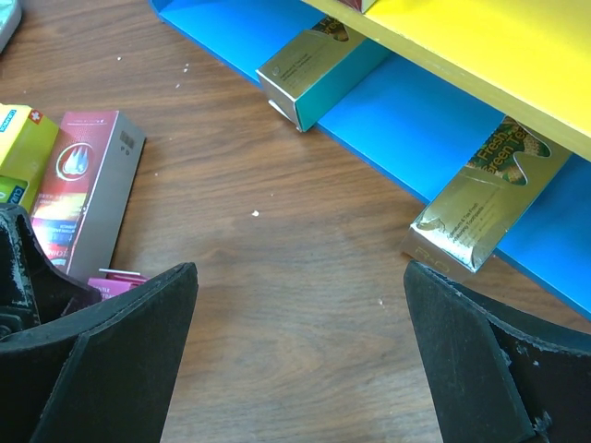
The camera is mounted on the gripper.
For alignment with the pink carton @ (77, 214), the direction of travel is left.
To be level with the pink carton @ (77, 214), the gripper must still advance 10.4 centimeters.
